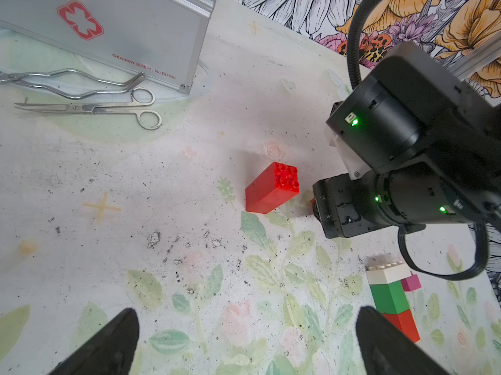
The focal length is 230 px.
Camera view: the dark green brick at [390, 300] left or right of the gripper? right
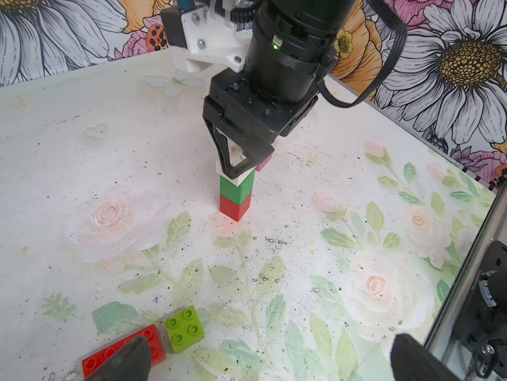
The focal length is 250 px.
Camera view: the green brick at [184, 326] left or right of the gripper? left
